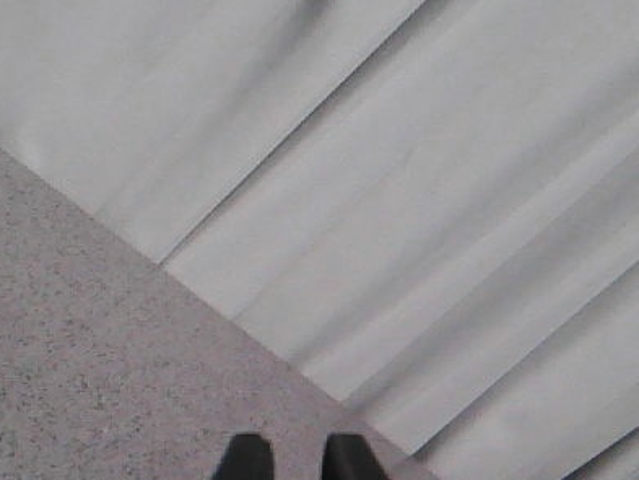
- Find the distance between point (451, 148) and the camera. Report lengths in centimeters.
- ~70.5 cm
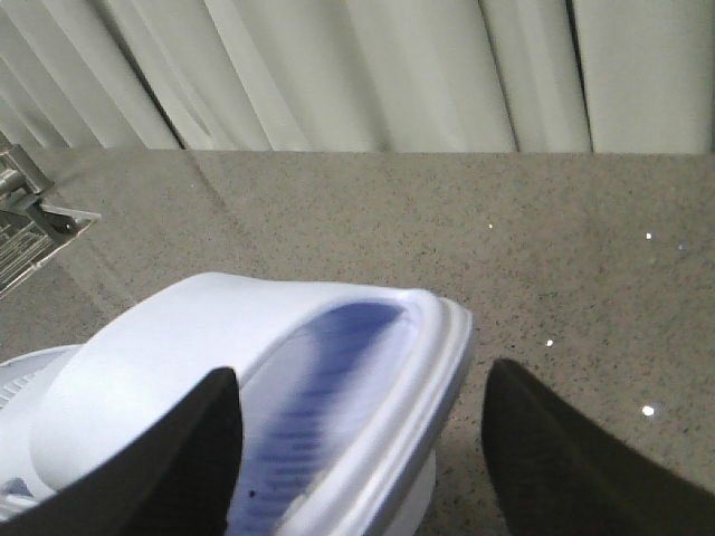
- Find the distance between point (555, 128) and the camera. Report lengths in centimeters.
- ~53.0 cm
